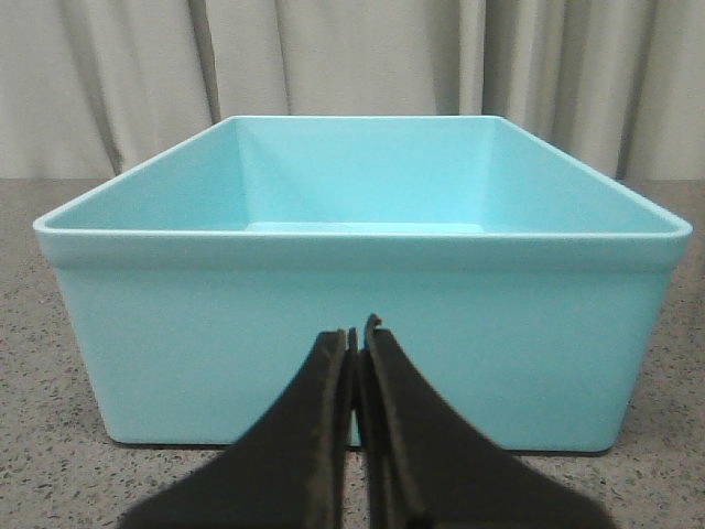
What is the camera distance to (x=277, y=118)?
1.566 ft

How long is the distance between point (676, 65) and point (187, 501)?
750 mm

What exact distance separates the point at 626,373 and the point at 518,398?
0.042m

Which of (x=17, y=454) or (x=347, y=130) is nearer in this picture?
(x=17, y=454)

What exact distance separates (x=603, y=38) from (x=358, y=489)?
608 mm

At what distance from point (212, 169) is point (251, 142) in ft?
0.267

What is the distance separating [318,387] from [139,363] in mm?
149

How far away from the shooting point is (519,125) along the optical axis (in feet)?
2.206

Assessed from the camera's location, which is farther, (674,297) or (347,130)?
(347,130)

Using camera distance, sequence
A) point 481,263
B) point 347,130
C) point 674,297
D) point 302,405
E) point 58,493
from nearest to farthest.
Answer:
1. point 302,405
2. point 481,263
3. point 58,493
4. point 674,297
5. point 347,130

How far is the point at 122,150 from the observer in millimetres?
684

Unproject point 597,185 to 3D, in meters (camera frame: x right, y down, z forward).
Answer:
(0.113, -0.025, 0.251)

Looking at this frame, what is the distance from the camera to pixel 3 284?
0.396 metres

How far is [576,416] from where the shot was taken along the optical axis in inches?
8.61

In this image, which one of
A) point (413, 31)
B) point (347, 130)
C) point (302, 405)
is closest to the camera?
point (302, 405)

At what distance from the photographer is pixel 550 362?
0.208 m

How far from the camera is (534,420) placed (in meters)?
0.221

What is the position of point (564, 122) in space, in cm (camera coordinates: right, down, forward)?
(27.0, -15.0, 69.4)

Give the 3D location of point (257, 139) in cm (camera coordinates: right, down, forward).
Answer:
(-8.6, -9.0, 48.3)

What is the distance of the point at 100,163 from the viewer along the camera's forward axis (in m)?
0.689

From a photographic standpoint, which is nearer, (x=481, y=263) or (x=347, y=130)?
(x=481, y=263)

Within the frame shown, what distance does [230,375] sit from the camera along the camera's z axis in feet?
0.709

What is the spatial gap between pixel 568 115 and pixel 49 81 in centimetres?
63.7
